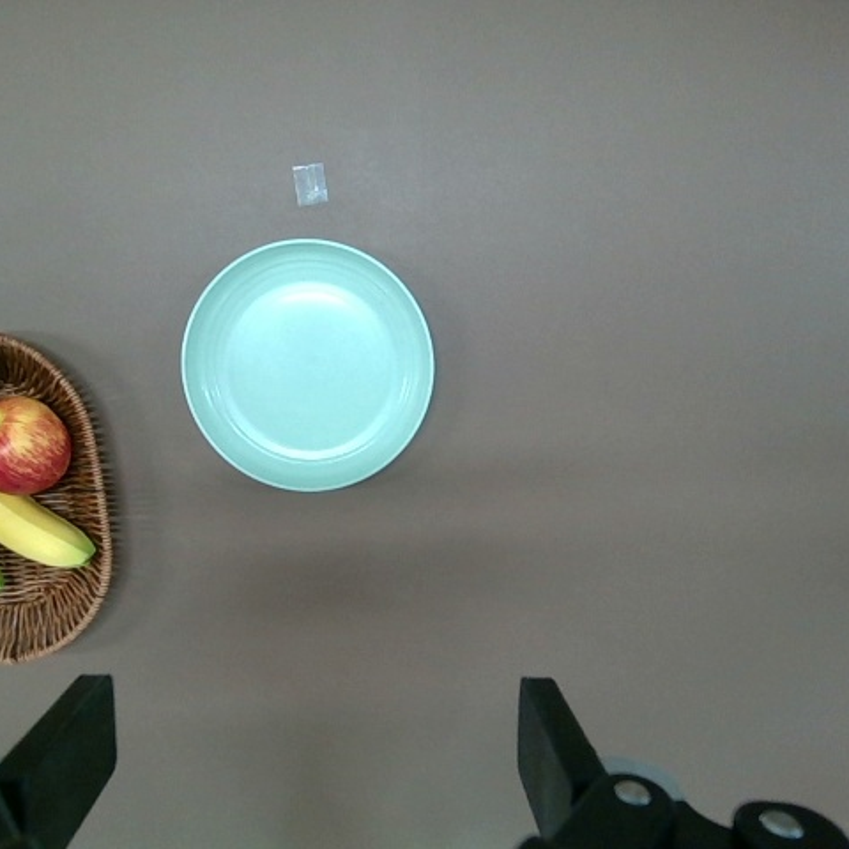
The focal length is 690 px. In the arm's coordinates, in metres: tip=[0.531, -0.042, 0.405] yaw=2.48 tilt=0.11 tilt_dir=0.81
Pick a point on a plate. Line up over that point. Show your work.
Plate: pixel (308, 363)
Going straight down, the gripper lands at: (355, 413)
Error right in the picture: about -0.037 m
Error up in the picture: about 0.041 m
Picture right, in the arm's axes = (cos(yaw), sin(yaw)) = (cos(2.48), sin(2.48)) = (-0.789, 0.614)
Picture up, in the arm's axes = (-sin(yaw), cos(yaw)) = (-0.614, -0.789)
Move = error right * picture right + error up * picture up = -0.037 * (-0.789, 0.614) + 0.041 * (-0.614, -0.789) = (0.004, -0.055) m
New position = tip + move = (0.531, -0.042) + (0.004, -0.055) = (0.535, -0.097) m
Length of the move = sqrt(0.004^2 + (-0.055)^2) = 0.055 m
Already lined up (within 0.02 m)? 0.055 >= 0.02, so no
